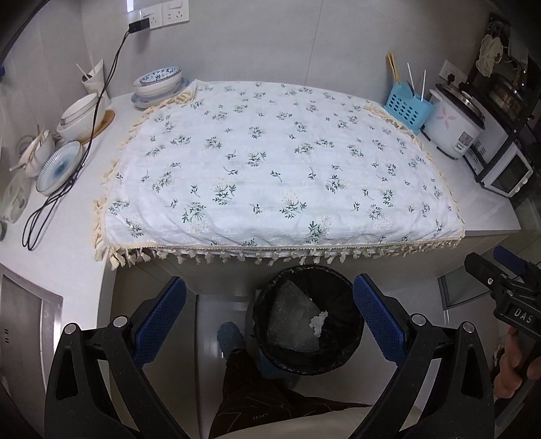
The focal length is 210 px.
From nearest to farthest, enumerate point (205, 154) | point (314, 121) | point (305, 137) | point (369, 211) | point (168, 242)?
point (168, 242), point (369, 211), point (205, 154), point (305, 137), point (314, 121)

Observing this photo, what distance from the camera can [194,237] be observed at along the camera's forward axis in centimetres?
31.4

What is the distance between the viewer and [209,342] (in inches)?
36.25

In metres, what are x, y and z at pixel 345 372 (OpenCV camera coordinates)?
(0.423, 0.830, 0.867)

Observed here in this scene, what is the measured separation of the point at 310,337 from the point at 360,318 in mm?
185

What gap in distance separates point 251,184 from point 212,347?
3.089 feet

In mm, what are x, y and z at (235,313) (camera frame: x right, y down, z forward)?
(-174, 485, 1015)

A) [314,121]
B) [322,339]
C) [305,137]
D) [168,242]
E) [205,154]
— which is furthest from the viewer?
[322,339]

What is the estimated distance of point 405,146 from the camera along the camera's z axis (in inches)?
19.28

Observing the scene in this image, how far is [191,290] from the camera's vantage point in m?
0.85

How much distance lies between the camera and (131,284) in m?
0.37

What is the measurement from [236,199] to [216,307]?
2.852ft

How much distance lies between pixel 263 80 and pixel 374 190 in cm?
51.1

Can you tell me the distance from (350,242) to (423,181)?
30.3 centimetres

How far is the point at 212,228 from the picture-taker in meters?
0.31

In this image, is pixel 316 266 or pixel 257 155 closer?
pixel 257 155

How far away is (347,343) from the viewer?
1.433 ft

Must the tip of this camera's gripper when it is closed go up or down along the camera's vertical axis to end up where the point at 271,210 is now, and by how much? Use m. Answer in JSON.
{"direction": "up", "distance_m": 0.052}

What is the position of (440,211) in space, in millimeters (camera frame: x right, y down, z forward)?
(418, -26, 377)

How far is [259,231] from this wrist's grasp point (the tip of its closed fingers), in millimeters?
190

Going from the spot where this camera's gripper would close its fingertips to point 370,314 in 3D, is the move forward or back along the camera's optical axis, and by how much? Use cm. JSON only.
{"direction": "back", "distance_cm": 4.5}

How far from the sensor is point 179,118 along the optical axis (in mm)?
444

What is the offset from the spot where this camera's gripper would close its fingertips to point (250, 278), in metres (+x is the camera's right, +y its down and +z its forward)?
(-0.055, 0.140, 0.500)

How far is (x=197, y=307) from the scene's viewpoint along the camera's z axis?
1.00 metres

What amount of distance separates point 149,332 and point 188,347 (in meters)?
0.91

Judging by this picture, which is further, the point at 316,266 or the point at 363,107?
the point at 363,107

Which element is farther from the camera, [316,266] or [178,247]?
[316,266]
